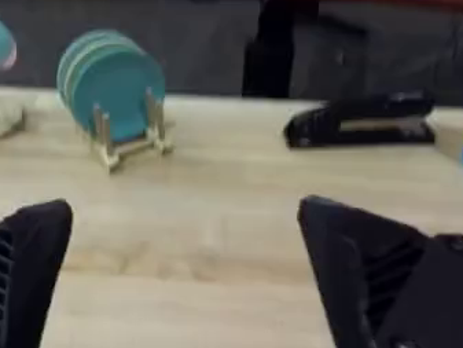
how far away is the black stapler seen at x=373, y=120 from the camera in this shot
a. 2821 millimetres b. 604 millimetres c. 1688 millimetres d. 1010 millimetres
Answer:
b
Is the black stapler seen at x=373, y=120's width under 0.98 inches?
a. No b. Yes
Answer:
a
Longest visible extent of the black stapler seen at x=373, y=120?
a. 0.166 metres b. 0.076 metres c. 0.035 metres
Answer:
a
